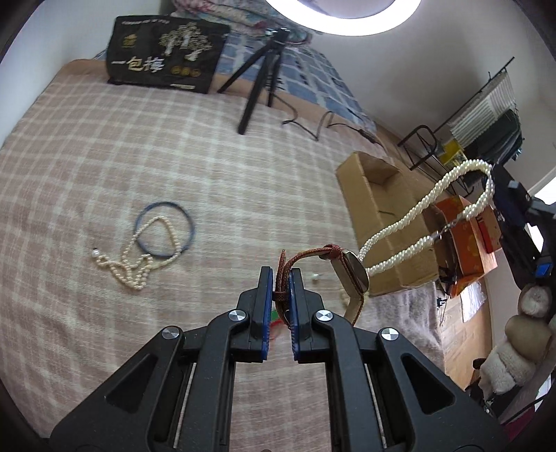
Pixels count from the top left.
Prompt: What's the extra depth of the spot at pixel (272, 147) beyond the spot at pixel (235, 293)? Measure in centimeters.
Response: The spot at pixel (272, 147) is farther by 13.9 centimetres.

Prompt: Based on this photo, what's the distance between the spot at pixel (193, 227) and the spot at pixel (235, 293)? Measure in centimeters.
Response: Somewhere around 8.8 centimetres.

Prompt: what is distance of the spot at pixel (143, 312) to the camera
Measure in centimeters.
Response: The depth is 16.7 centimetres.

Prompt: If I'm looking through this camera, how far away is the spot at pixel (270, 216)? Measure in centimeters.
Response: Depth: 29.2 centimetres.

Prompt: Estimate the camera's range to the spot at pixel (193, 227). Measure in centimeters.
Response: I'd estimate 23.5 centimetres.

